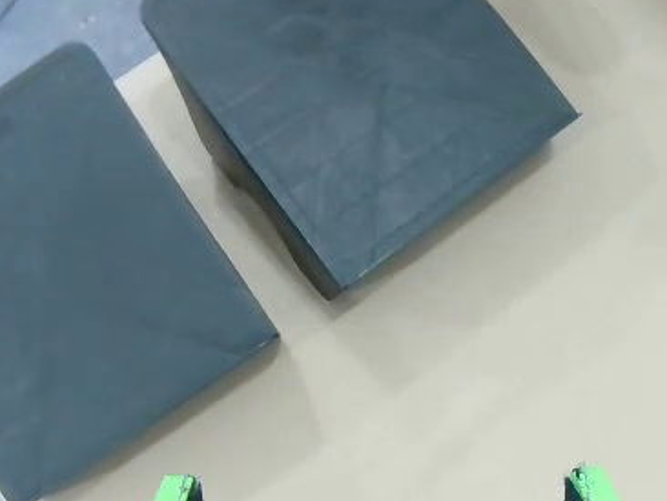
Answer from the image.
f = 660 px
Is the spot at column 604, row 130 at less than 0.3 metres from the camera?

Nope

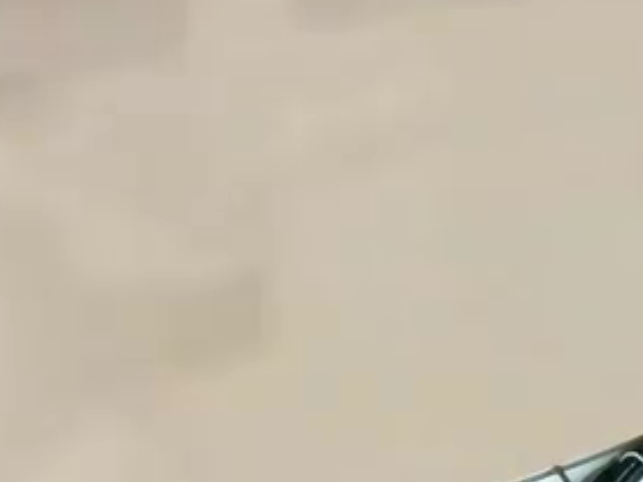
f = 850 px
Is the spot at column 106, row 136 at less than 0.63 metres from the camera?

Yep

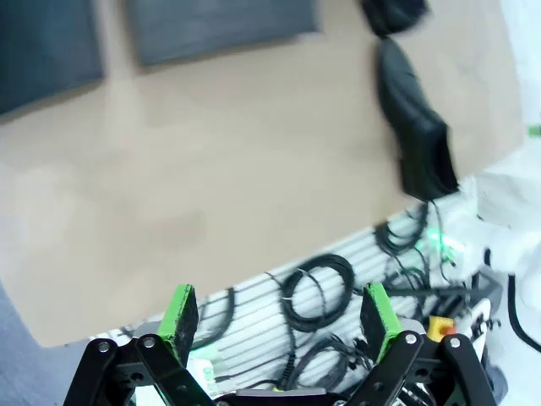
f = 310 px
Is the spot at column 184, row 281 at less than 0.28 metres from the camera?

Nope

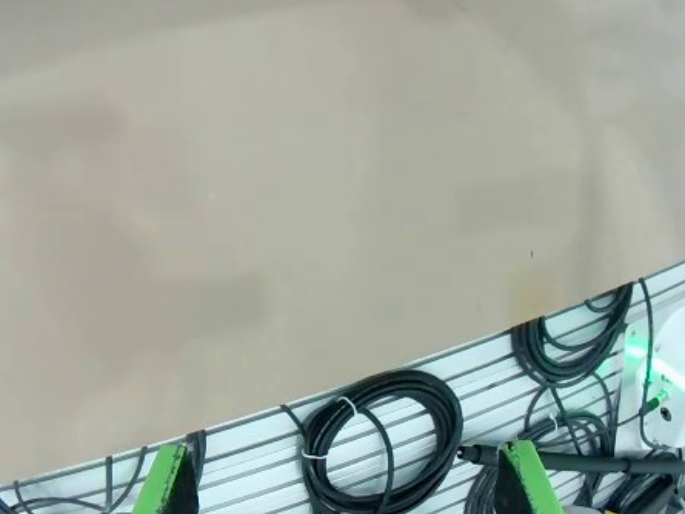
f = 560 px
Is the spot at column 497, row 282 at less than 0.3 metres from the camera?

Nope

